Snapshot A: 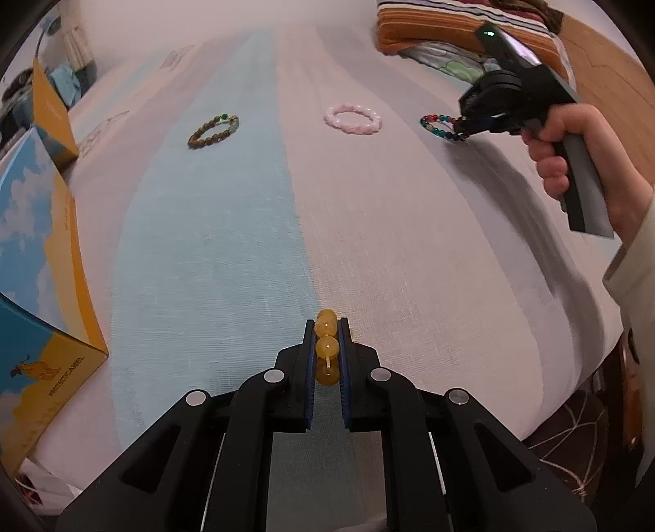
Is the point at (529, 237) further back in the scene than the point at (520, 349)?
Yes
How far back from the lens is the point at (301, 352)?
About 90 mm
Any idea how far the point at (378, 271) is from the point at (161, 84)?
About 709 mm
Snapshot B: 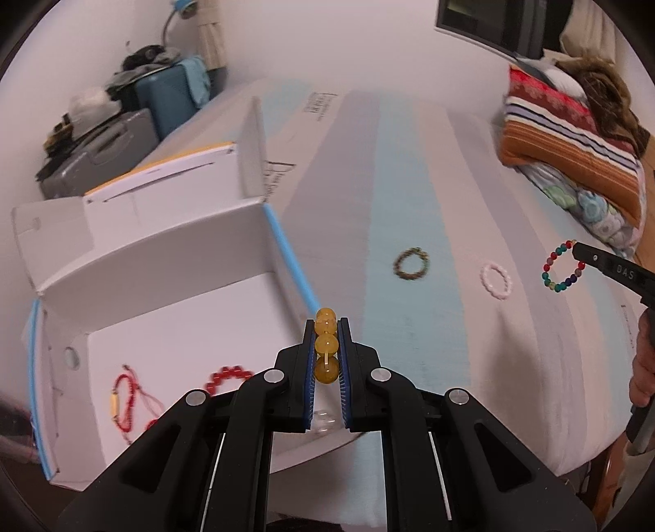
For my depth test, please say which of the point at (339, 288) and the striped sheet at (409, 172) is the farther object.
The striped sheet at (409, 172)
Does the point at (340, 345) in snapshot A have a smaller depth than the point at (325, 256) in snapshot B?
Yes
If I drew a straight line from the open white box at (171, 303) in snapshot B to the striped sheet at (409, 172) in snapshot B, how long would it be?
About 570 mm
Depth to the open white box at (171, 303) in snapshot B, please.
About 299 mm
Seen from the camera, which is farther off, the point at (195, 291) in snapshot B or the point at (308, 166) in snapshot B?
The point at (308, 166) in snapshot B
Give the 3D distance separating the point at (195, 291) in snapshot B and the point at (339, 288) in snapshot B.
About 196 mm
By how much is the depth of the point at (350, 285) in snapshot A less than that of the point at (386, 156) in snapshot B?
454 mm
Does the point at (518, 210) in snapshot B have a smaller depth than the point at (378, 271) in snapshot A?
No
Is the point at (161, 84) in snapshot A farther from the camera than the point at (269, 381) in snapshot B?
Yes
